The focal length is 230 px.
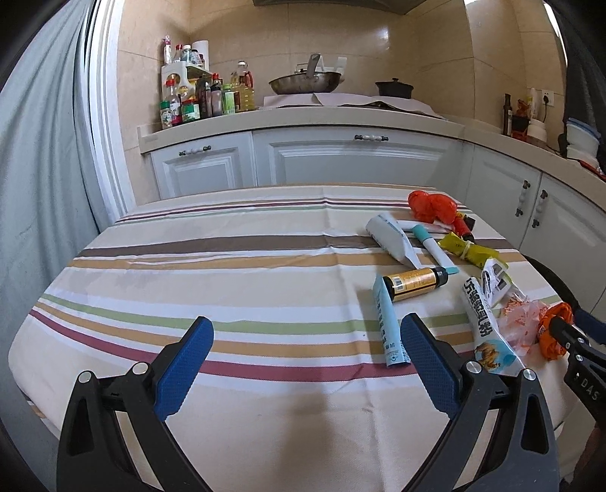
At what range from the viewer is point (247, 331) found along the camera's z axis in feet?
0.57

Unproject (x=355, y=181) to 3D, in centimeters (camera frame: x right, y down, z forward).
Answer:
(17.7, -26.1, 78.8)

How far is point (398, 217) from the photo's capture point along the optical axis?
0.34 meters

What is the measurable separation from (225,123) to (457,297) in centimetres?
75.3

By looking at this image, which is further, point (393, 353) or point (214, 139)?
point (214, 139)

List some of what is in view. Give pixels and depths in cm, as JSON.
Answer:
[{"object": "wok", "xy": [304, 81], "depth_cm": 72.3}, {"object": "white tube", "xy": [389, 237], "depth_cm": 24.8}, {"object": "yellow wrapper", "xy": [467, 250], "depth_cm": 22.9}, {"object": "blue tube", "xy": [388, 326], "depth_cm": 15.6}, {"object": "red bag", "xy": [431, 204], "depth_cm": 29.4}, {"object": "yellow bottle", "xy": [414, 284], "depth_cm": 18.6}]

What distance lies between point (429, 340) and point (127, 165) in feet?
2.83

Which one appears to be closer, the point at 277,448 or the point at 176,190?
the point at 277,448

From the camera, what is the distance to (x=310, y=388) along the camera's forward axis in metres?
0.13

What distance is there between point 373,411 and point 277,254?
0.19 meters

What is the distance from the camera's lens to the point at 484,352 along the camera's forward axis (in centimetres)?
11.8

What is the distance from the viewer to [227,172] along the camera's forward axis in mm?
723

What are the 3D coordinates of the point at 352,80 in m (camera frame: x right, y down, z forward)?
(0.254, -0.960, 1.001)

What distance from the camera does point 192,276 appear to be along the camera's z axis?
0.23m

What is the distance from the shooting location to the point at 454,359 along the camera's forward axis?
0.07 meters

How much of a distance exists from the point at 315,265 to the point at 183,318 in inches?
5.59

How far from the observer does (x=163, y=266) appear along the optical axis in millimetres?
249

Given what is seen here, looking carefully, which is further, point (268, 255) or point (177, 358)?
point (268, 255)
